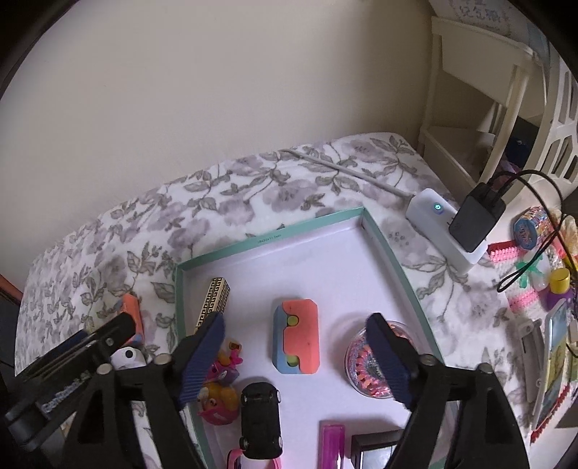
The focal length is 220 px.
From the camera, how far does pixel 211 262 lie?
9.59 inches

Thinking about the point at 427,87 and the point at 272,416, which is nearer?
the point at 272,416

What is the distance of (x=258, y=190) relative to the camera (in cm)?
31.9

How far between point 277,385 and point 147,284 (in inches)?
8.63

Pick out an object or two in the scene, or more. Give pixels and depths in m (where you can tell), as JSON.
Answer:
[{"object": "teal-rimmed box", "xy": [271, 240], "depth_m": 0.244}, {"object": "black charger", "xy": [475, 220], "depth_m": 0.162}, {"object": "clear round case", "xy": [369, 364]}, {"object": "white power strip", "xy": [441, 224], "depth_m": 0.217}, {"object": "gold patterned bar", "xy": [213, 303], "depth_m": 0.199}, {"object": "cream shelf", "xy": [482, 63]}]

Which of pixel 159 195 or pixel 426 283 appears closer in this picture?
pixel 426 283

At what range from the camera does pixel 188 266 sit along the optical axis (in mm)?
237

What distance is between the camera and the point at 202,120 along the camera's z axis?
0.313 m

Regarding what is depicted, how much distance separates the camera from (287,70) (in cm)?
27.2

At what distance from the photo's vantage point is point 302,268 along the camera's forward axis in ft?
0.789

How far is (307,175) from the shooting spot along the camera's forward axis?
32.1cm

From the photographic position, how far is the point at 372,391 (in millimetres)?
148

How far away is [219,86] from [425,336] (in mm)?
438

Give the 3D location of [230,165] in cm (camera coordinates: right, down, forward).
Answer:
(-11.1, -15.8, 36.1)

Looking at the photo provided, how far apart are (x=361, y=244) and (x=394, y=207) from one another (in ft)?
0.265

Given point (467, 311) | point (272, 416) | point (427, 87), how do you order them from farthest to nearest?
point (427, 87) → point (467, 311) → point (272, 416)

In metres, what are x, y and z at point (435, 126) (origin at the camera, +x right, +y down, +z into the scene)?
(0.319, -0.285, 0.361)

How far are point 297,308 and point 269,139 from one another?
12.41 inches
